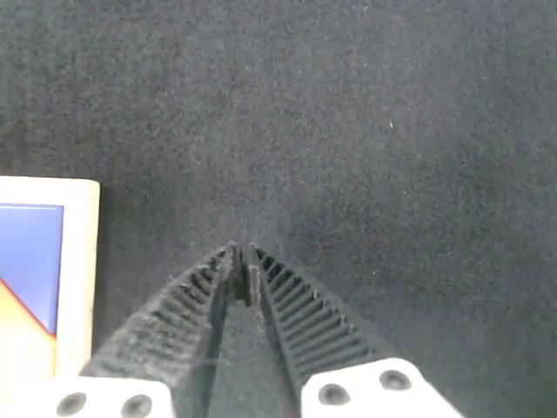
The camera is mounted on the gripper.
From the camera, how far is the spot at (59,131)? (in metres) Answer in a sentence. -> The camera is separated from the spot at (59,131) by 0.161 metres.
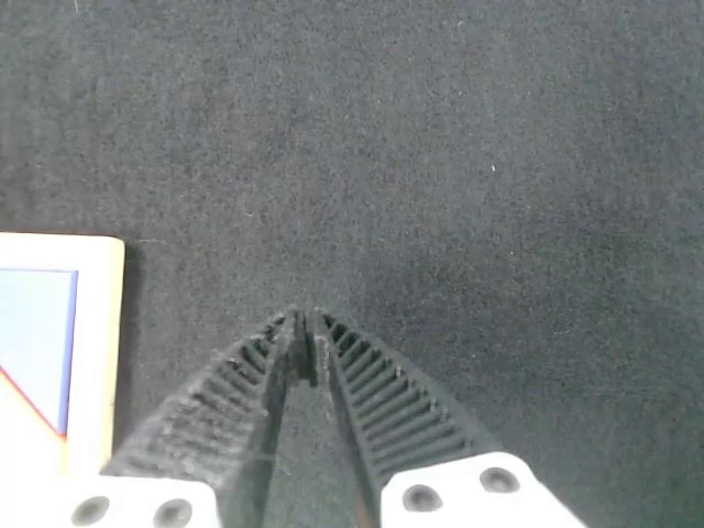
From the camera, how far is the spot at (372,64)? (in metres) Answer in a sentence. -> The camera is separated from the spot at (372,64) by 0.163 metres.
